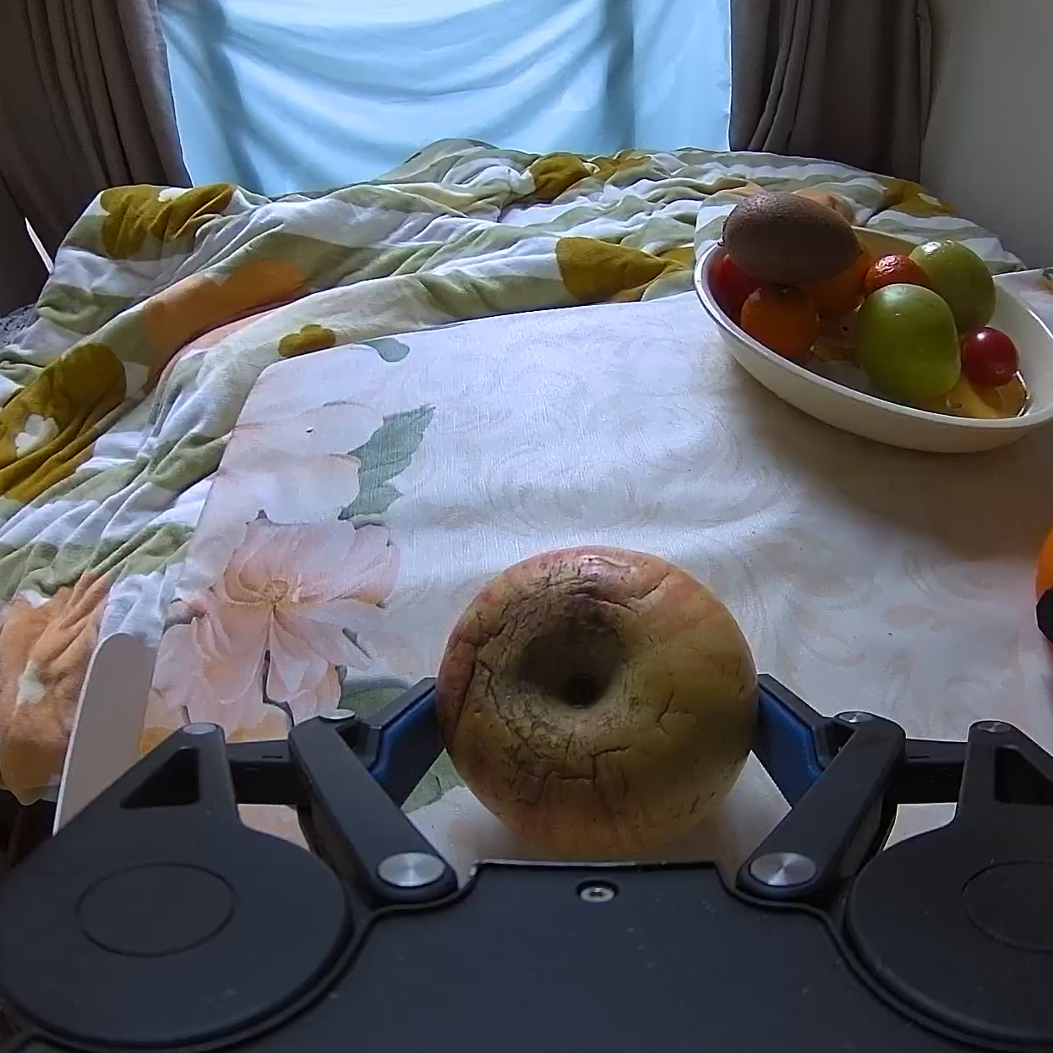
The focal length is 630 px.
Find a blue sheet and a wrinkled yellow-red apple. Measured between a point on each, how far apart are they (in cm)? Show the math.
Blue sheet: at (318, 70), depth ≈ 98.6 cm
Wrinkled yellow-red apple: at (595, 700), depth ≈ 11.3 cm
Difference in the image plane ≈ 123.0 cm
Depth difference = 98.6 − 11.3 = 87.3 cm
Distance = √(difference in the image plane² + depth difference²) = √(123.0² + 87.3²) = 150.8 cm
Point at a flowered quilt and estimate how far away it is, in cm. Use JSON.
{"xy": [69, 471], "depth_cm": 55.5}
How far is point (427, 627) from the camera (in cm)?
19.3
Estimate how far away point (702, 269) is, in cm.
27.6
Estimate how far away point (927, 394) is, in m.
0.235
